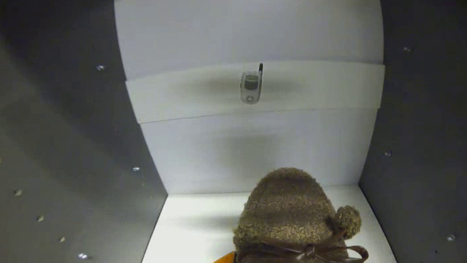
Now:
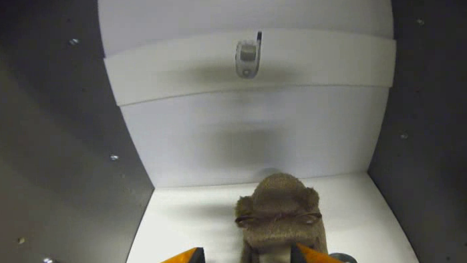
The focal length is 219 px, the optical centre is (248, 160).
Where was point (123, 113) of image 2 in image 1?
[143, 130]
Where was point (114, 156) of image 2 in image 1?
[136, 168]
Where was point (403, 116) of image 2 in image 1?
[389, 136]
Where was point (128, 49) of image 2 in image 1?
[149, 74]
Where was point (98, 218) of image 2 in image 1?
[122, 220]
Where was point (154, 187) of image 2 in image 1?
[168, 194]
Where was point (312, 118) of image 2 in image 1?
[307, 137]
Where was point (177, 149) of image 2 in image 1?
[190, 161]
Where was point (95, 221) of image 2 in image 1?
[119, 223]
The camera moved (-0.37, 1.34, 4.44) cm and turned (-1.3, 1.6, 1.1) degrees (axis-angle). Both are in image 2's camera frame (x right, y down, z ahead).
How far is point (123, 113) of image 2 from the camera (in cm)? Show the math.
In image 1: (143, 130)
Lens distortion: too large to triangulate
Depth by eye ≈ 23.9 cm
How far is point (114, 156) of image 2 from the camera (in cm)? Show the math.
In image 1: (136, 168)
Lens distortion: too large to triangulate
Depth by eye ≈ 22.5 cm
